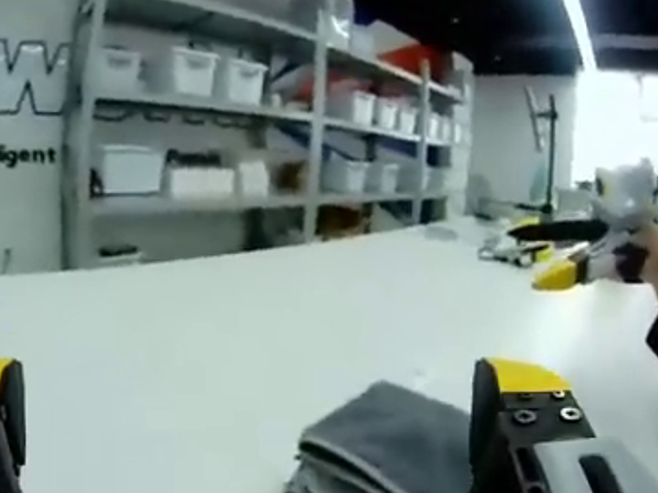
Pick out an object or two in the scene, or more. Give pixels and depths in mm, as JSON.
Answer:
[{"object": "white table", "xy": [160, 361], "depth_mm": 441}, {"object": "grey towel", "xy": [390, 462], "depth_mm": 252}]

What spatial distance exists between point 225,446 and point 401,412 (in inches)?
6.35

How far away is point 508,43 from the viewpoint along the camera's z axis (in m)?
4.355

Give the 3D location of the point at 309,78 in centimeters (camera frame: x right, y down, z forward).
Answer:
(-12.7, -143.3, 313.9)

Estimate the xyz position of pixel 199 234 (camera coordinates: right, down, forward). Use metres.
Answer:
(-0.931, -0.078, 2.710)

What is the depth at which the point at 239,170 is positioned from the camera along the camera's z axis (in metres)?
2.500

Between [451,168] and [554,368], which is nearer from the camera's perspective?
[554,368]

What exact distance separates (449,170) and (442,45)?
1.724m

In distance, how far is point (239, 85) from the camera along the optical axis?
1.987 metres

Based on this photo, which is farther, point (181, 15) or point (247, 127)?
point (247, 127)

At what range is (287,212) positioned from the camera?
128.91 inches

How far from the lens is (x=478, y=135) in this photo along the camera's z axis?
19.233 feet

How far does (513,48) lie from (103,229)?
5.287 m

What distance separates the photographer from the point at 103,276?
0.667m

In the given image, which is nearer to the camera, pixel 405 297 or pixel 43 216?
pixel 405 297

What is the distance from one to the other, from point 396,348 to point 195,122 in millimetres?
2427

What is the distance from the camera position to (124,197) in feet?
6.187

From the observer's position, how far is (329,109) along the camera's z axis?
3.021 metres
